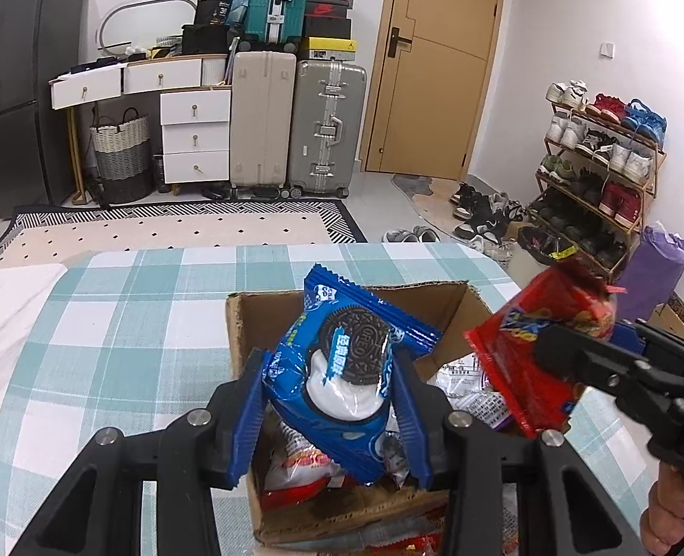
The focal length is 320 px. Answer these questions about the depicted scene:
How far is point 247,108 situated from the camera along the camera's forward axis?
1.528m

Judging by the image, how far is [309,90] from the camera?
5.056 feet

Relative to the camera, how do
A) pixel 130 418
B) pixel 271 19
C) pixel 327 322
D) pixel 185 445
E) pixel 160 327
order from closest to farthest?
pixel 185 445 < pixel 327 322 < pixel 130 418 < pixel 160 327 < pixel 271 19

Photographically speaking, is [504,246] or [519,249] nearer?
[519,249]

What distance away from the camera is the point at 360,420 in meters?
0.092

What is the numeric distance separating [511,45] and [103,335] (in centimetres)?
373.5

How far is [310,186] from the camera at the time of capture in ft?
6.234

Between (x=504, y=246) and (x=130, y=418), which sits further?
(x=504, y=246)

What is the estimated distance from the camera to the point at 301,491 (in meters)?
0.184

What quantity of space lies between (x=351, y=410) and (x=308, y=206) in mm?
1783

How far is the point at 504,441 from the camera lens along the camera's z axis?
0.068 m

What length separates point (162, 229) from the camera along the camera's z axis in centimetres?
142.1

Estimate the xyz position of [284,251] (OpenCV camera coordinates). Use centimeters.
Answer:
(-10.2, -4.7, 56.6)

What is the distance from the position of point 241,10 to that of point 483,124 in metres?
2.693

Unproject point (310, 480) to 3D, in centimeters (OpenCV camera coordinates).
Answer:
(-2.0, 14.0, 18.9)

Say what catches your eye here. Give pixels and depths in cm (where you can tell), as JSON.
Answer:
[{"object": "blue Oreo packet", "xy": [340, 380], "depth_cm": 9.7}, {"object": "dark fridge", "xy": [21, 92]}, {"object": "shoe rack", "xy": [601, 166]}, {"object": "patterned rug", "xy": [172, 228], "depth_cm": 141.5}, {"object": "open cardboard box", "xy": [256, 322], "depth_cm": 27.5}, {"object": "wooden door", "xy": [439, 61], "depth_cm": 237.6}]

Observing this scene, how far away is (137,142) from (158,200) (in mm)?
421

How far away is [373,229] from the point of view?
69.90 inches
